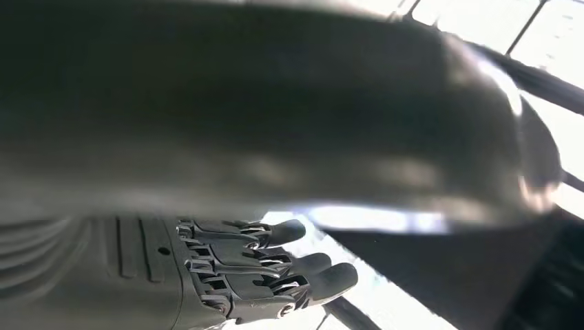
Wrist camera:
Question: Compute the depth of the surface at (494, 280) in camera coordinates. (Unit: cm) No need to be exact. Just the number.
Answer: 27

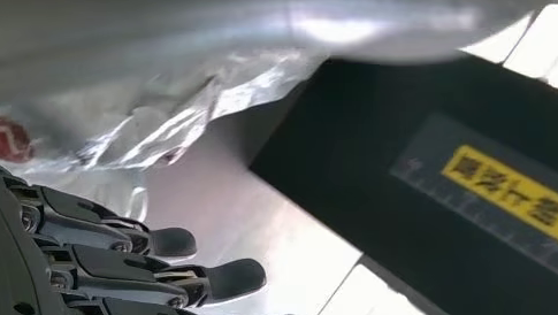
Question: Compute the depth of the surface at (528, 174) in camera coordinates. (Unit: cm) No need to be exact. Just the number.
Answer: 28

